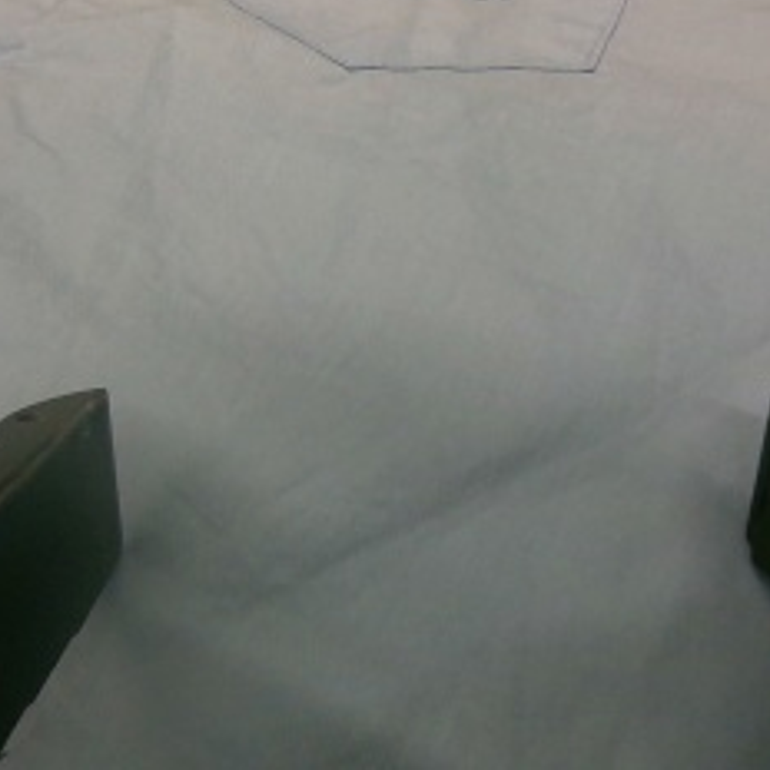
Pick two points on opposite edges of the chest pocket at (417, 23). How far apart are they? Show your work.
True size ≈ 7.5 cm
Edge pixels: (267, 23), (618, 23)
Size in the image = 618 - 267 = 351 px
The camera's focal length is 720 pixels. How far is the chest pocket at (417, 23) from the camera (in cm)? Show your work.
Distance from the camera = focal length × true size / size in the image = 720 × 7.5 / 351 = 15.4 cm
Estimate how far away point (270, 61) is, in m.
0.150
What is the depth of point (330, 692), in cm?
9.1
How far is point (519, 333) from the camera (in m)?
0.114
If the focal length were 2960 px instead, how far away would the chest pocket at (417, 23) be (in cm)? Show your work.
Distance from the camera = focal length × true size / size in the image = 2960 × 7.5 / 351 = 63.2 cm
